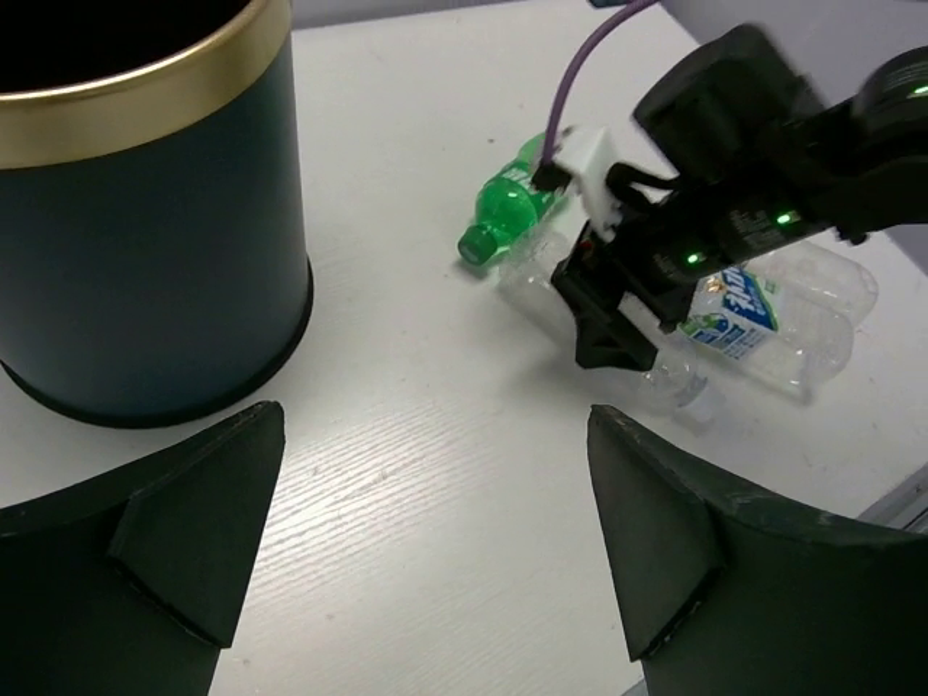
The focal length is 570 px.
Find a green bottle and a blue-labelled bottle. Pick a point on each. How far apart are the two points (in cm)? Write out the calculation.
Green bottle: at (508, 219), depth ≈ 49.4 cm
Blue-labelled bottle: at (734, 311), depth ≈ 47.4 cm
Offset across the image ≈ 20.4 cm
Depth offset = 49.4 − 47.4 = 2.0 cm
Straight-line distance = √(offset across the image² + depth offset²) = √(20.4² + 2.0²) = 20.5 cm
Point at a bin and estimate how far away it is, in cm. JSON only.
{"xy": [145, 277], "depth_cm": 27.2}
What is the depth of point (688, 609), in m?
0.085
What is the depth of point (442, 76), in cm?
63.6
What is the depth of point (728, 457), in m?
0.476
